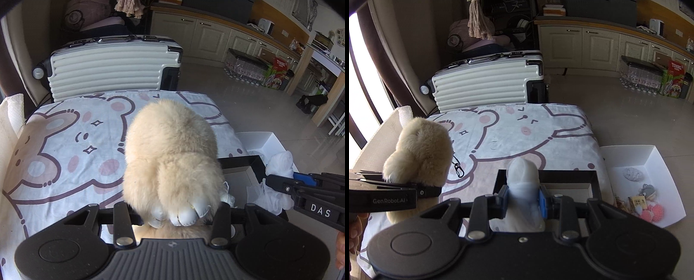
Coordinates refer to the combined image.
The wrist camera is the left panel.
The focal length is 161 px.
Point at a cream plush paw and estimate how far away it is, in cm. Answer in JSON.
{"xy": [172, 151], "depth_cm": 10.5}
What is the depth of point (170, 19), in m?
0.935
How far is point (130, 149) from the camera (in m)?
0.119
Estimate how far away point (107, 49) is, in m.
0.396
